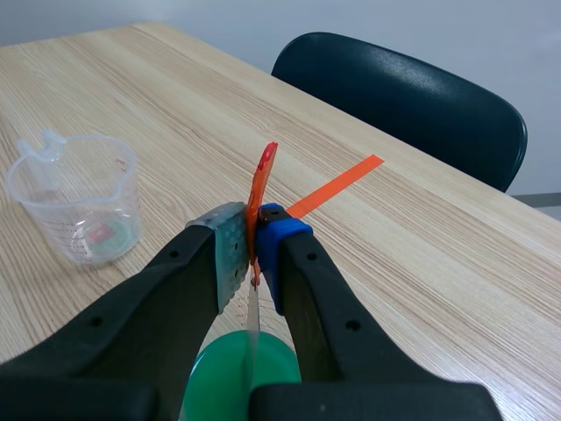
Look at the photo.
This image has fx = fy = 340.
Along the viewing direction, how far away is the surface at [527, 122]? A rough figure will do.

111 centimetres

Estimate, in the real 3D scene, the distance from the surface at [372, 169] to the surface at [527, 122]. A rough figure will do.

98 centimetres

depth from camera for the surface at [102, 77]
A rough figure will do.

57 centimetres

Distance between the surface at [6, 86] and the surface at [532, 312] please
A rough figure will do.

75 centimetres

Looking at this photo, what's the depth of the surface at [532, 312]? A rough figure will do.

30 centimetres

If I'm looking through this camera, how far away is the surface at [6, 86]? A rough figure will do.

53 centimetres

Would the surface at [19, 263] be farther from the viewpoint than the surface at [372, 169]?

no

